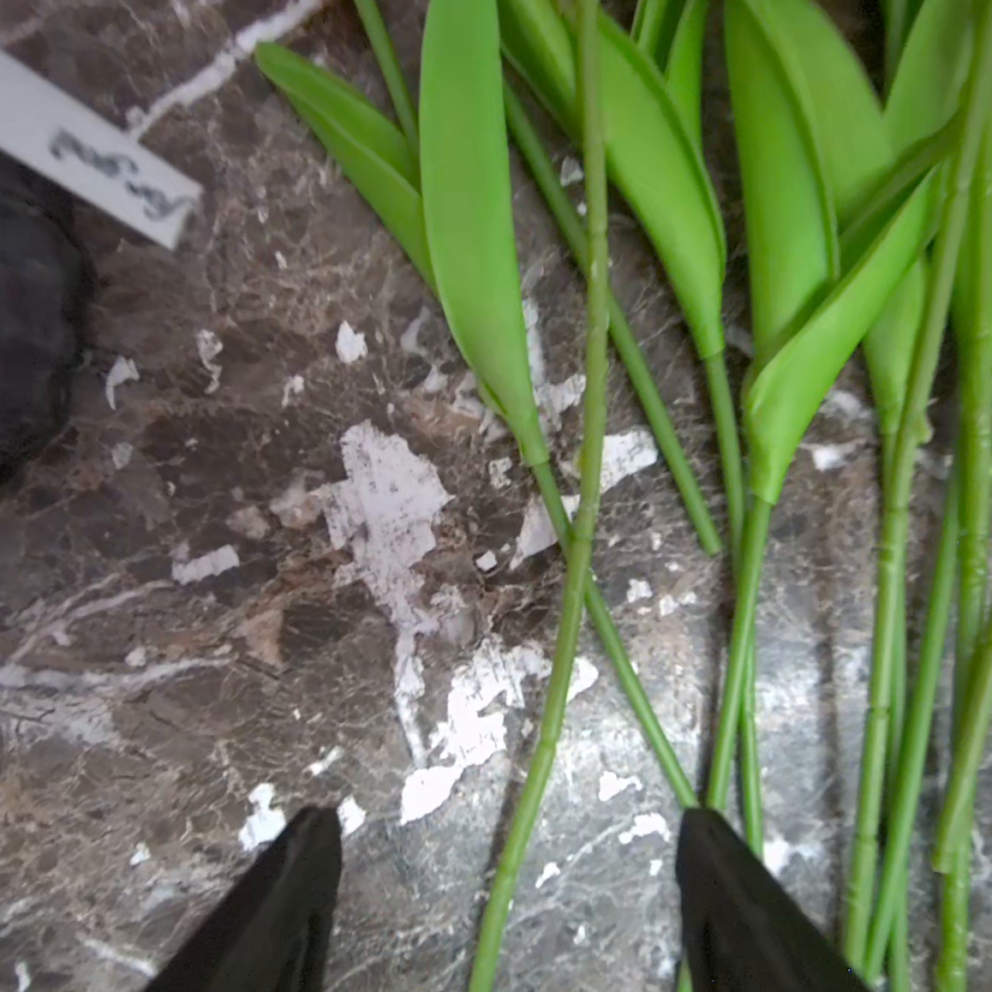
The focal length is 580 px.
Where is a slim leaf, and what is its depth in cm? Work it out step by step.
Location: (466, 190)
Edge pixels: (427, 239), (513, 229)
Size in pixels = √((513 − 427)² + (239 − 229)²) = 87 px
Physical size ≈ 2.0 cm
Distance from the camera = focal length × physical size / size in pixels = 580 × 2.0 / 87 = 13.3 cm
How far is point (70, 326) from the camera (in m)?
0.136
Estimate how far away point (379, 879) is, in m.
0.164
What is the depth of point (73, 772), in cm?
16.0
